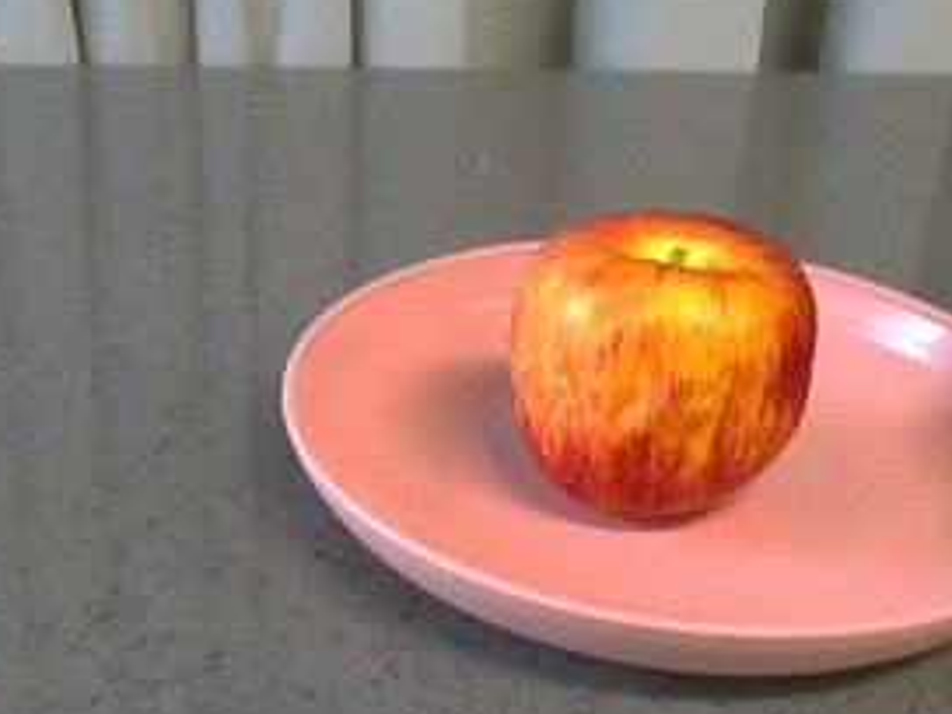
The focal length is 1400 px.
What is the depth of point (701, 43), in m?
0.71
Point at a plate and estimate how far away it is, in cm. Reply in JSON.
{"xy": [939, 481], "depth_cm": 34.3}
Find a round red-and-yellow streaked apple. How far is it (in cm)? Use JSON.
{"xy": [666, 323], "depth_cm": 29.3}
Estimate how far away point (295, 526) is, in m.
0.34
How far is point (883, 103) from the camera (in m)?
0.68
